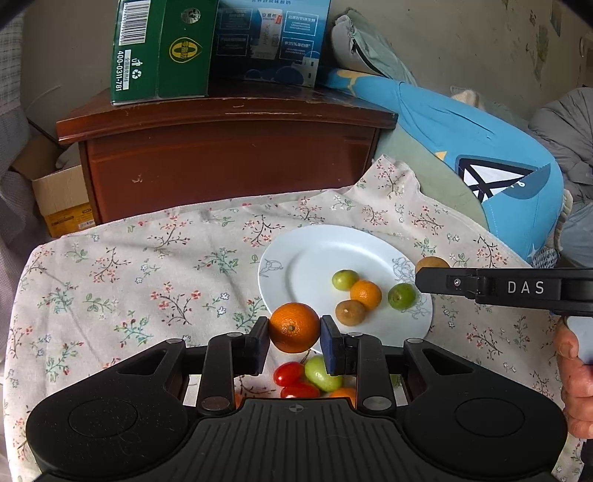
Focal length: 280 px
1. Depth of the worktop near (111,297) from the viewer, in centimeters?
The camera is 24.3 cm from the worktop near (111,297).
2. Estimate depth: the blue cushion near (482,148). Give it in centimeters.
About 28.4 cm.
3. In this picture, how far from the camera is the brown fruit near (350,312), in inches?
Somewhere near 10.0 in.
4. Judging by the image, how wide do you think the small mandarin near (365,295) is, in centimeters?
It's about 3.3 cm across.
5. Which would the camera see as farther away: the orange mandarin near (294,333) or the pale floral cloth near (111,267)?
The pale floral cloth is further.
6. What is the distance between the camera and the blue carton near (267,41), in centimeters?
42.7 cm or so.
